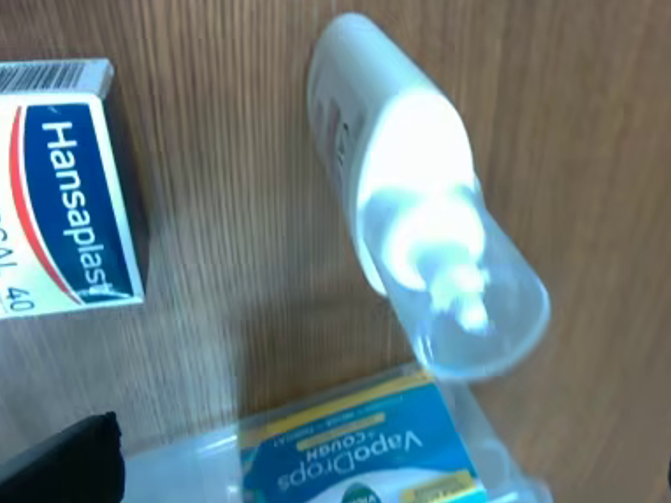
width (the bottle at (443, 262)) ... 3.6 centimetres
